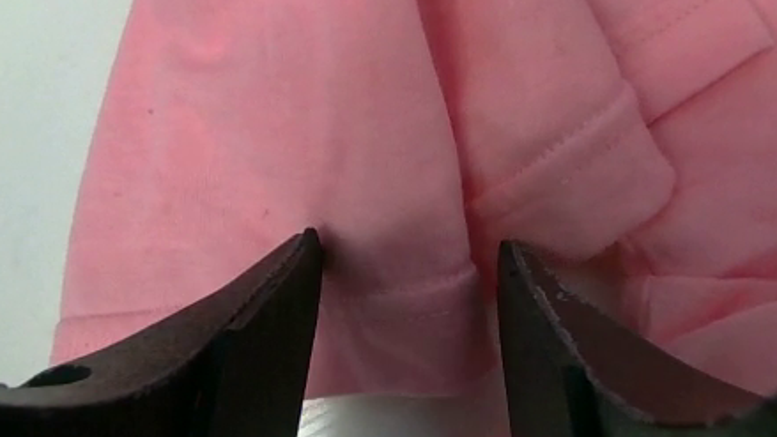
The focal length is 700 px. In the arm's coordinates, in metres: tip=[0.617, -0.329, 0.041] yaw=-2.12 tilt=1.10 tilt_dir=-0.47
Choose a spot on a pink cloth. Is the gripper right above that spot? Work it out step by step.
Pink cloth: at (646, 2)
Spot straight below the gripper: (407, 253)
Error right in the image ≈ 0.053 m
Error up in the image ≈ 0.053 m
Image right, in the arm's axes = (cos(yaw), sin(yaw)) = (cos(-2.12), sin(-2.12)) = (-0.522, -0.853)
Image up, in the arm's axes = (-sin(yaw), cos(yaw)) = (0.853, -0.522)
Move = error right × image right + error up × image up = 0.053 × (-0.522, -0.853) + 0.053 × (0.853, -0.522) = (0.018, -0.073) m
New position = tip + move = (0.617, -0.329) + (0.018, -0.073) = (0.635, -0.402) m
Distance to move = √(0.018² + (-0.073)²) = 0.075 m
Lined up (within 0.02 m)? 0.075 ≥ 0.02, so no
